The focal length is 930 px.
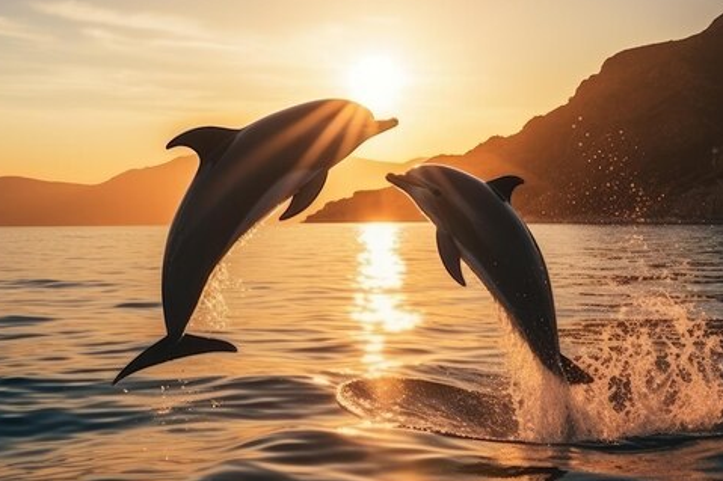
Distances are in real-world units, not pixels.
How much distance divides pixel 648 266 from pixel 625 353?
108ft

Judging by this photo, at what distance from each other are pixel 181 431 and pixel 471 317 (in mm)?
15395

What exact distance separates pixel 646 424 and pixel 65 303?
2099 centimetres

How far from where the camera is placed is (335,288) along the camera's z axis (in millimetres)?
36648

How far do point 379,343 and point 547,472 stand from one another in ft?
35.9

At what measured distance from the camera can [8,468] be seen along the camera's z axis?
9831mm

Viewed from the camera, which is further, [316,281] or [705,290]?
[316,281]

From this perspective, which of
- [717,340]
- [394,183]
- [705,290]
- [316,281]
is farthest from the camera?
[316,281]

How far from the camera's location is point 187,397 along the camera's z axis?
1393 centimetres

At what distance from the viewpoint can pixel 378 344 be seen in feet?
65.8

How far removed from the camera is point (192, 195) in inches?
286

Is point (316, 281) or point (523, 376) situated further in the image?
point (316, 281)

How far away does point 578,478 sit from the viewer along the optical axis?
365 inches

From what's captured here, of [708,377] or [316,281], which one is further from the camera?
[316,281]

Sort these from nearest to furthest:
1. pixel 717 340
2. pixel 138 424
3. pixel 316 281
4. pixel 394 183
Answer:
pixel 394 183 → pixel 138 424 → pixel 717 340 → pixel 316 281

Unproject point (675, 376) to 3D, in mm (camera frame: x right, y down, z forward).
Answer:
(5251, 2275, 15733)

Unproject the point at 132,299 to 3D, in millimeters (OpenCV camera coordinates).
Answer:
(-7559, 1939, 30452)

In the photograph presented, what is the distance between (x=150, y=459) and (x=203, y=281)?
3.60m

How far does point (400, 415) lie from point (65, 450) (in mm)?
4293

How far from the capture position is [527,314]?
9.81 metres

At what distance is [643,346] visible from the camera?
66.5 feet

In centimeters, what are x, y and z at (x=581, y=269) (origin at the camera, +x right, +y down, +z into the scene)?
(1118, 146, 4767)

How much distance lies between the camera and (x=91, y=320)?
24086 millimetres
